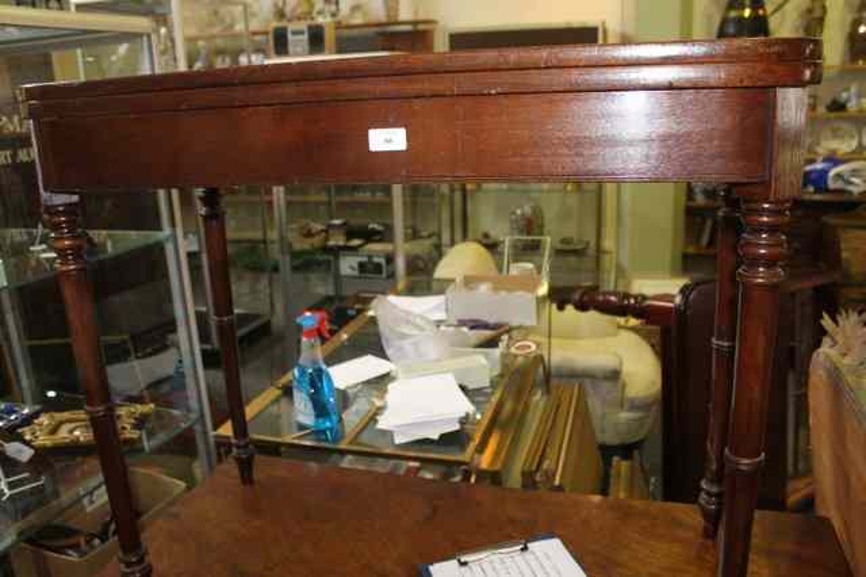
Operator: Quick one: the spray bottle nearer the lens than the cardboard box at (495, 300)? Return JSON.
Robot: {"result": true}
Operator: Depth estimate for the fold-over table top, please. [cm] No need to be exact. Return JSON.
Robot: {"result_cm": 129}
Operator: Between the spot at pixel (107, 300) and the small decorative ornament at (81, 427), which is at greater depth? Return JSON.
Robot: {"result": "spot at pixel (107, 300)"}
